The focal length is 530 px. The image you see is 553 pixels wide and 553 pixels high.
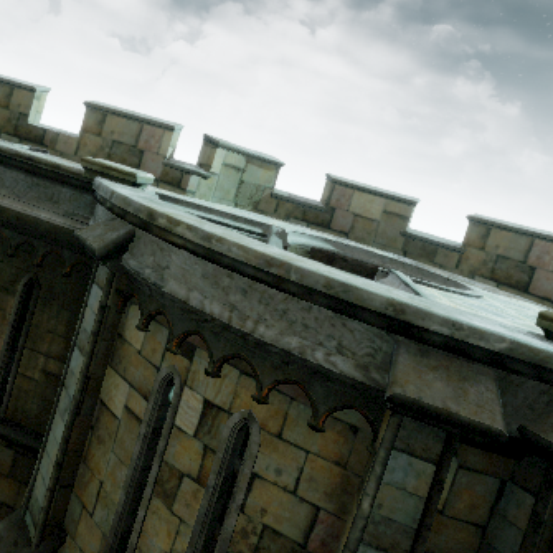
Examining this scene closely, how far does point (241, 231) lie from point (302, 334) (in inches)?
174

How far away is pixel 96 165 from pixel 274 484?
5.09 m

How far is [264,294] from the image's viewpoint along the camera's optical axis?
5341mm

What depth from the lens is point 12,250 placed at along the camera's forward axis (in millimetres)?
8368

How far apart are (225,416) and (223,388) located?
0.93 ft

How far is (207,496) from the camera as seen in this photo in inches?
232

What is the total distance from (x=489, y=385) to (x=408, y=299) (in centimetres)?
90

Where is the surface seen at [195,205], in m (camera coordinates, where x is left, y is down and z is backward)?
(1.46, -1.28, -9.26)

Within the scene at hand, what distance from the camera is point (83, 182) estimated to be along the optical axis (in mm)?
8016

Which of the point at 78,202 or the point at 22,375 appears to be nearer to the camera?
the point at 78,202

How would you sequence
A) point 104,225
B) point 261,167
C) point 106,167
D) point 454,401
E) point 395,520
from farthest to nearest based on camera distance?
1. point 261,167
2. point 106,167
3. point 104,225
4. point 395,520
5. point 454,401

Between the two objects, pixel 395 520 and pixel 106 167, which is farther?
pixel 106 167

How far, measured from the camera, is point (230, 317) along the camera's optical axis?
215 inches

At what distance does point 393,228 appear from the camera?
14177 mm

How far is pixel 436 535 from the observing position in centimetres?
560

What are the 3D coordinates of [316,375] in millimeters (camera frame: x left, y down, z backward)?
(-333, 910, -5420)

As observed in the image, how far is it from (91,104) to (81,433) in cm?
770

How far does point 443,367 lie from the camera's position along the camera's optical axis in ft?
16.4

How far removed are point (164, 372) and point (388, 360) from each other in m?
2.50

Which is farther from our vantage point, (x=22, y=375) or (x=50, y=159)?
(x=22, y=375)

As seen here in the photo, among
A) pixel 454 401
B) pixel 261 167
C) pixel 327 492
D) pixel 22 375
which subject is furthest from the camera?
pixel 261 167

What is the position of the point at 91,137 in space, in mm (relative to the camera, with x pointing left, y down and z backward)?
(4346, -3247, -11603)

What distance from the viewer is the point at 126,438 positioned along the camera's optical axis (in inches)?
257
